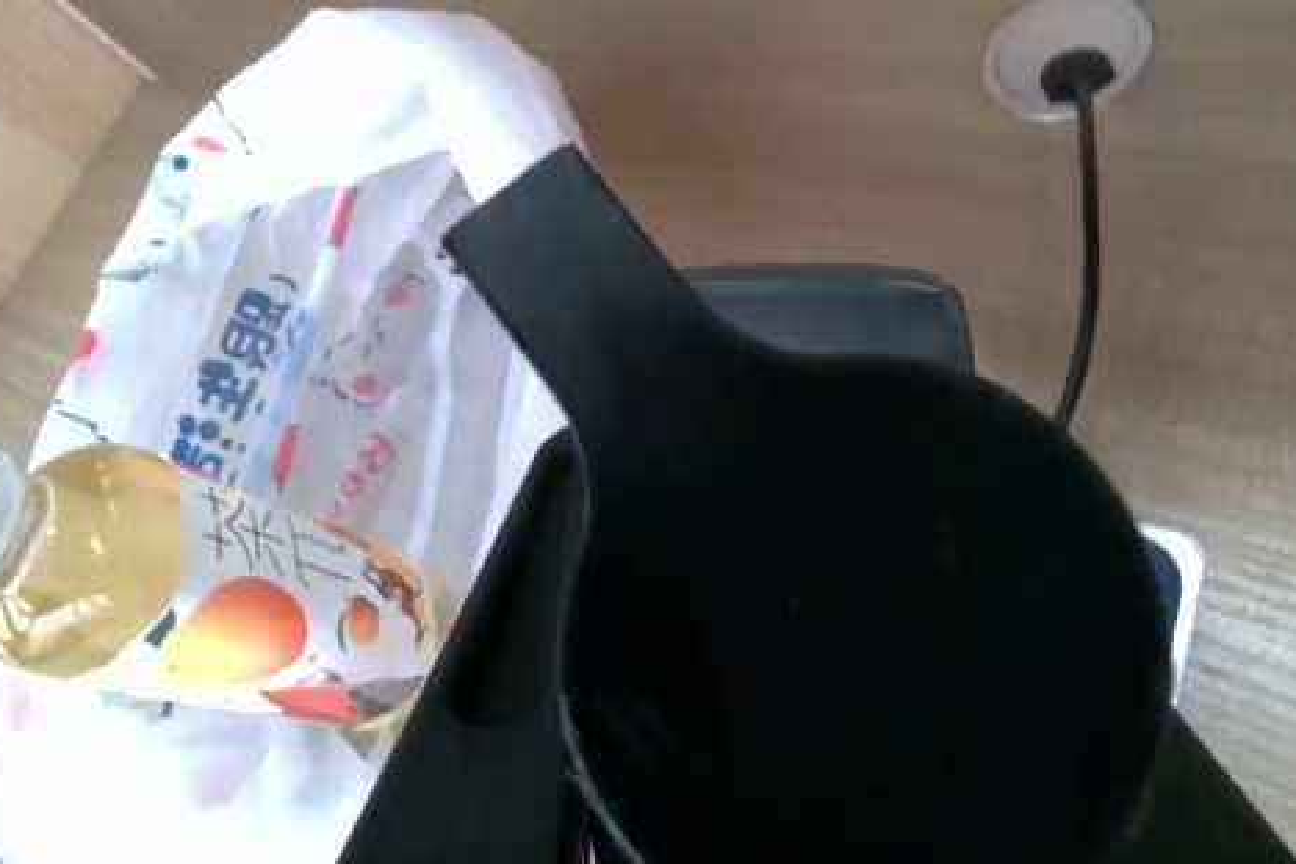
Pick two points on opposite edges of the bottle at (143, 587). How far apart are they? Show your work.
Actual span ≈ 6.8 cm
Endpoints: (122, 692), (169, 461)
Apparent span = √((169 − 122)² + (692 − 461)²) = 236 px
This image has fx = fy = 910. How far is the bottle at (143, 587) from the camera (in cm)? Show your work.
Distance from the camera = focal length × actual span / apparent span = 910 × 6.8 / 236 = 26.2 cm
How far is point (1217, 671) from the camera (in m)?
0.252
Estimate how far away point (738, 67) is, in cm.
41.6
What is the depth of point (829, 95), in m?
0.388
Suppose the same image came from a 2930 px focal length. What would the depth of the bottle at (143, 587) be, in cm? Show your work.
Distance from the camera = focal length × actual span / apparent span = 2930 × 6.8 / 236 = 84.4 cm
